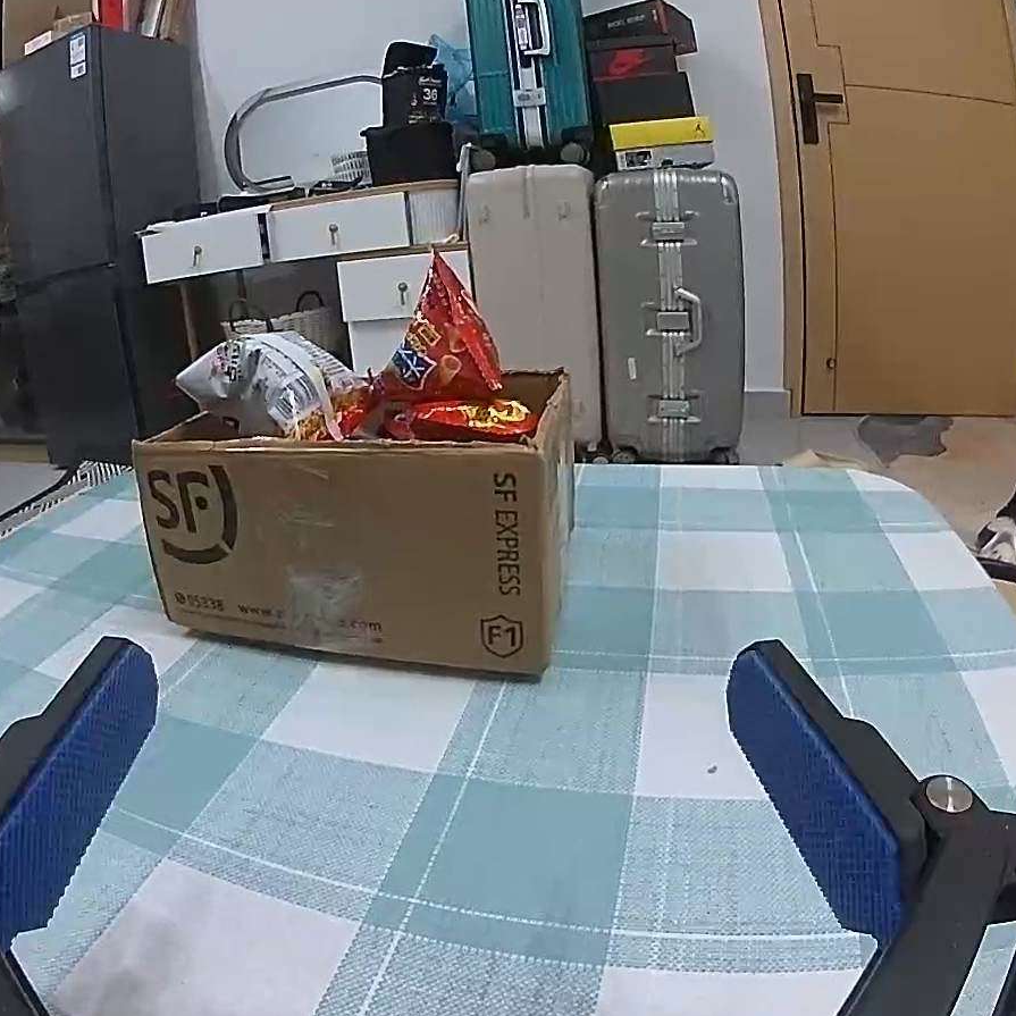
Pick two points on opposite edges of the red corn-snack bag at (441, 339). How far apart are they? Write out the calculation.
Physical size ≈ 5.4 cm
Opposite edges: (409, 325), (500, 366)
Size in the image = √((500 − 409)² + (366 − 325)²) = 100 px
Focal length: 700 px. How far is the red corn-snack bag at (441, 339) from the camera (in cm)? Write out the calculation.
Depth = focal length × physical size / size in the image = 700 × 5.4 / 100 = 37.8 cm
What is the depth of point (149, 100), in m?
2.24
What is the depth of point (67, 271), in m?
2.28
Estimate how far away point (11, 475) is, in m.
2.49
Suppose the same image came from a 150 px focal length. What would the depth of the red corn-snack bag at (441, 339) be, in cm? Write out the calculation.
Depth = focal length × physical size / size in the image = 150 × 5.4 / 100 = 8.1 cm
